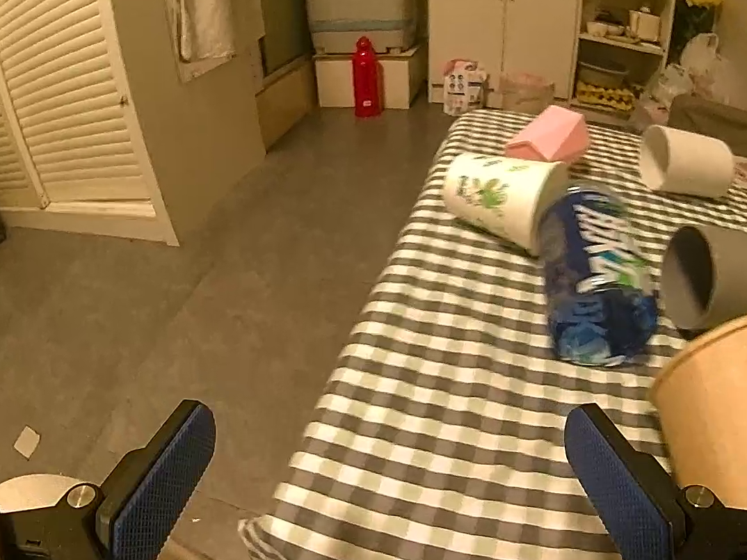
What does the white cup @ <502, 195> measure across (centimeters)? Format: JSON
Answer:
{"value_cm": 5.5}
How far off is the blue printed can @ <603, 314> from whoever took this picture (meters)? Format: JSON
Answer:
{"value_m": 0.201}
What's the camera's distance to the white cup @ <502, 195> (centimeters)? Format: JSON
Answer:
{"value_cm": 28.3}
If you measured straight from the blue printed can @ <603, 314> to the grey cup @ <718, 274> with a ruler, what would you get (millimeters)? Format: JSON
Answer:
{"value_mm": 90}
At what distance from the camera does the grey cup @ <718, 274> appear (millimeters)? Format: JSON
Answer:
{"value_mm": 200}
